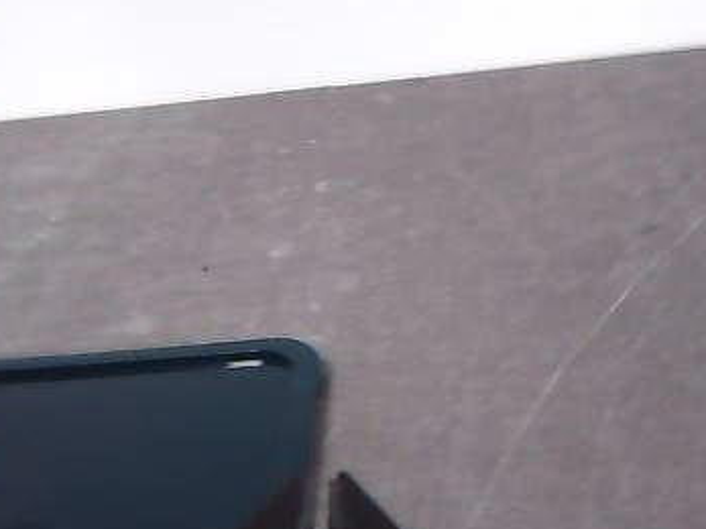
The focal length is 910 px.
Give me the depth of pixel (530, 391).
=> 36.3 centimeters.
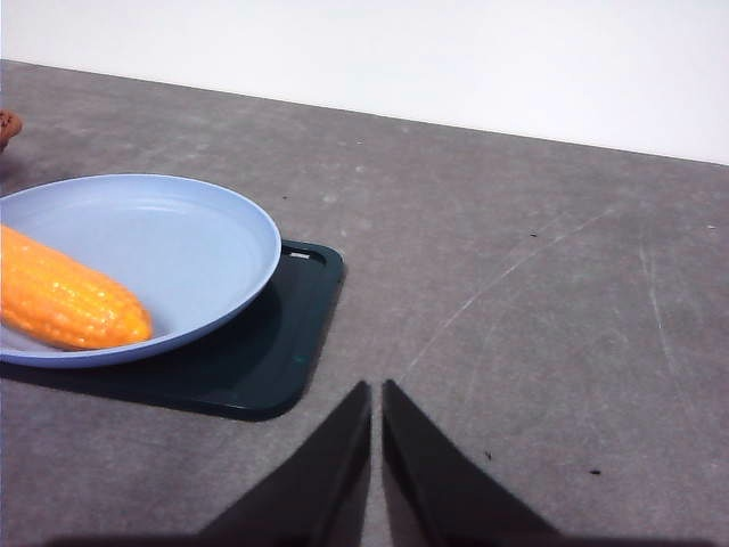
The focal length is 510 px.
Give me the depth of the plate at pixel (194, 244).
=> 36.8 centimeters.
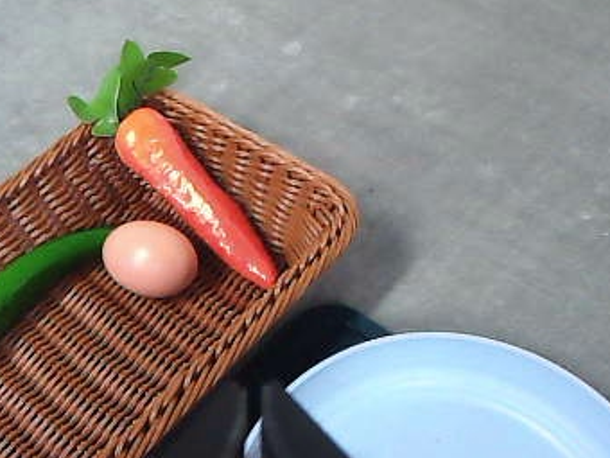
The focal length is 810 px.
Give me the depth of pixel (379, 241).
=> 51.3 centimeters.
